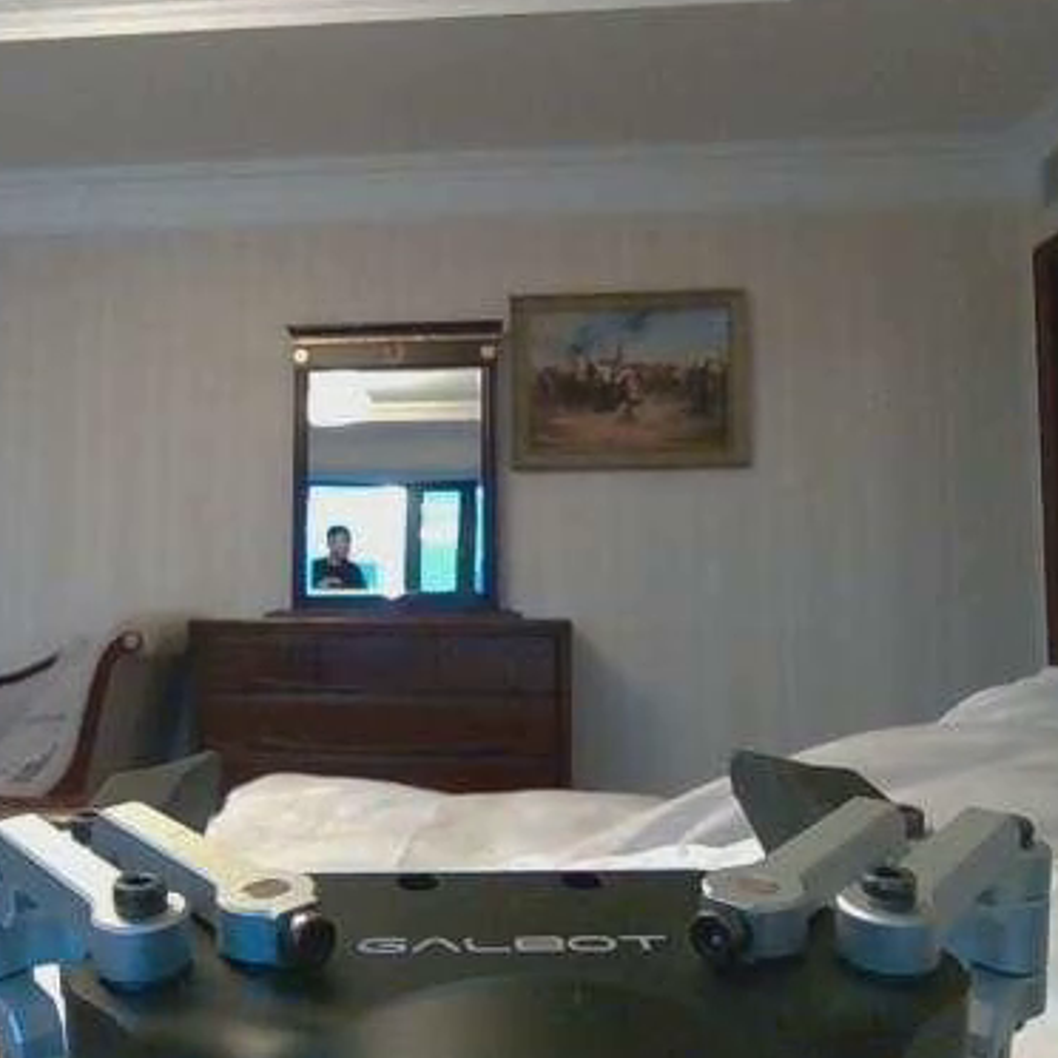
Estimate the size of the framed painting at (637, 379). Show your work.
Physical size ≈ 77.7 cm
Edge pixels: (516, 379), (749, 379)
Size in the image = 749 - 516 = 233 px
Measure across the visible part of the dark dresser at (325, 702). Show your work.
Physical size ≈ 111.4 cm
Edge pixels: (194, 702), (570, 702)
Size in the image = 570 - 194 = 376 px
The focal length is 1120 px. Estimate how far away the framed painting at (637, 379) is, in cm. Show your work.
Distance from the camera = focal length · physical size / size in the image = 1120 · 77.7 / 233 = 373.5 cm
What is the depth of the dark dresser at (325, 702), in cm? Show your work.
Distance from the camera = focal length · physical size / size in the image = 1120 · 111.4 / 376 = 331.8 cm
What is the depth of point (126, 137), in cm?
369.8
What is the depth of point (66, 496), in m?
3.936
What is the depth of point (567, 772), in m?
3.241
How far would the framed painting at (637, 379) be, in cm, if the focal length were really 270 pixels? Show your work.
Distance from the camera = focal length · physical size / size in the image = 270 · 77.7 / 233 = 90.0 cm
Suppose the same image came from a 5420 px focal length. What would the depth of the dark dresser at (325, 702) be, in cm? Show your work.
Distance from the camera = focal length · physical size / size in the image = 5420 · 111.4 / 376 = 1605.8 cm
